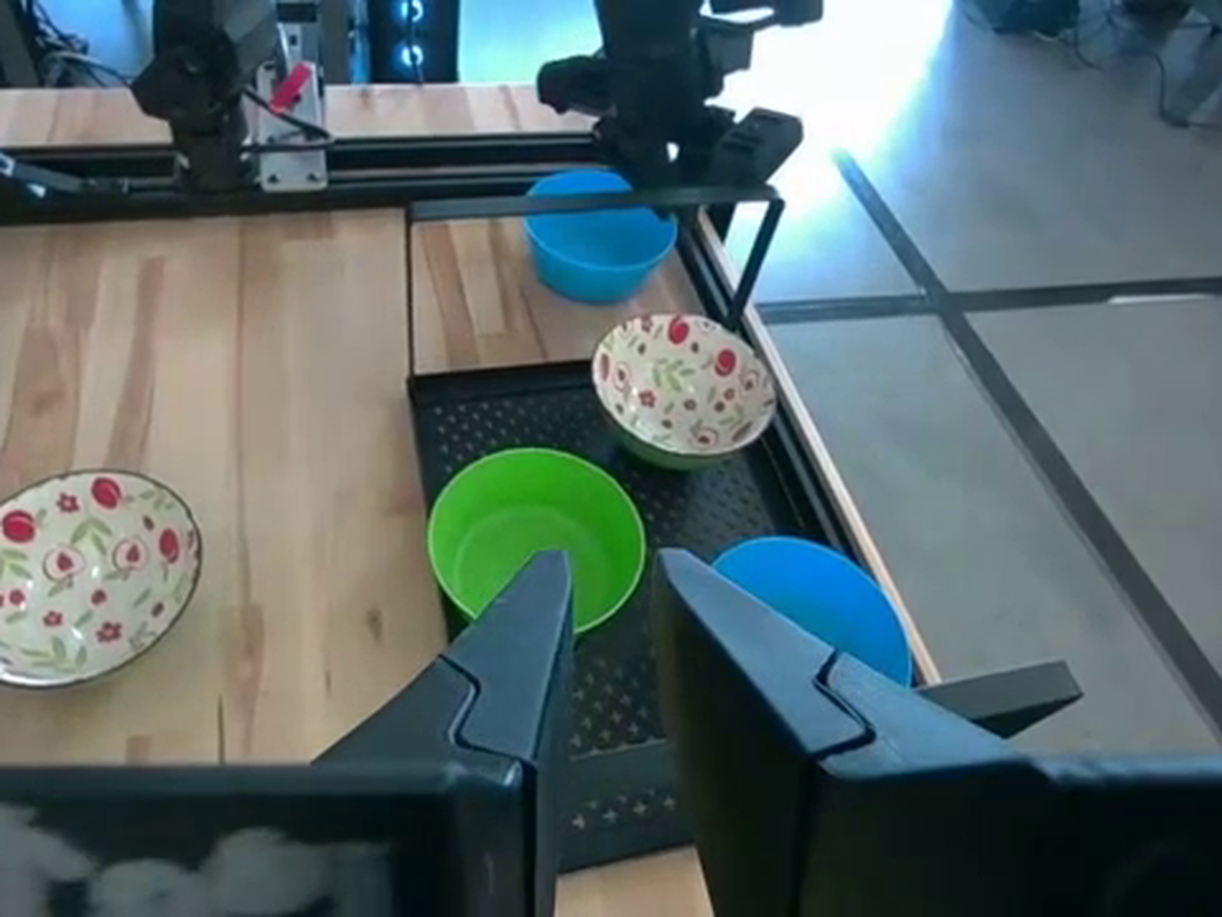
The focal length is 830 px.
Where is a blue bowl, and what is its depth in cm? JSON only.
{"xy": [795, 574], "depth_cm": 45.8}
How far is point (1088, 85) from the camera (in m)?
2.881
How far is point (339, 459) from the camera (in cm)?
53.0
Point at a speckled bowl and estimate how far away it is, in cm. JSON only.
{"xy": [72, 571], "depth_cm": 45.1}
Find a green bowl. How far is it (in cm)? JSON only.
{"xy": [530, 505], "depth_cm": 49.8}
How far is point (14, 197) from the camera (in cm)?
60.9
